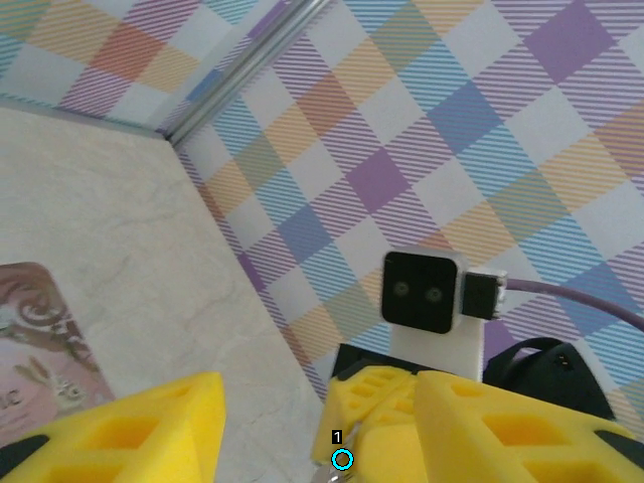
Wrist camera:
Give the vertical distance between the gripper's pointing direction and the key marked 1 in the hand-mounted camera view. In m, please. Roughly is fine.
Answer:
down 0.05
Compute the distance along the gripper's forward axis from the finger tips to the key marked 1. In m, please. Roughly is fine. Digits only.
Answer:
0.02
